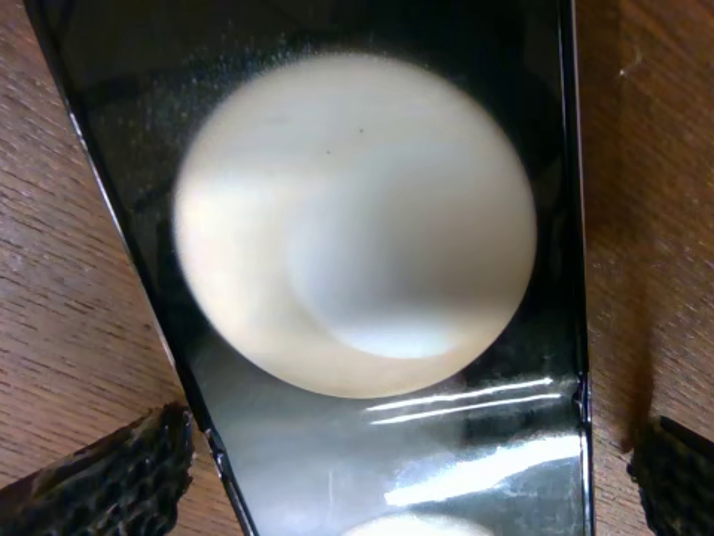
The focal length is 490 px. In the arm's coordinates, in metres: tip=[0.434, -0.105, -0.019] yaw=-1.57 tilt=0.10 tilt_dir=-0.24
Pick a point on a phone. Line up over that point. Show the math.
Phone: pixel (475, 459)
Spot straight below the gripper: (416, 440)
Error right in the image ≈ 0.012 m
Error up in the image ≈ -0.002 m
Image right, in the arm's axes = (cos(yaw), sin(yaw)) = (cos(-1.57), sin(-1.57)) = (0.001, -1.000)
Image up, in the arm's axes = (-sin(yaw), cos(yaw)) = (1.000, 0.001)
Move = error right × image right + error up × image up = 0.012 × (0.001, -1.000) + (-0.002) × (1.000, 0.001) = (-0.002, -0.012) m
Goal = tip + move = (0.434, -0.105) + (-0.002, -0.012) = (0.432, -0.117) m
Distance to move = √((-0.002)² + (-0.012)²) = 0.012 m
Lined up to begin with (within 0.02 m)? 0.012 < 0.02, so yes
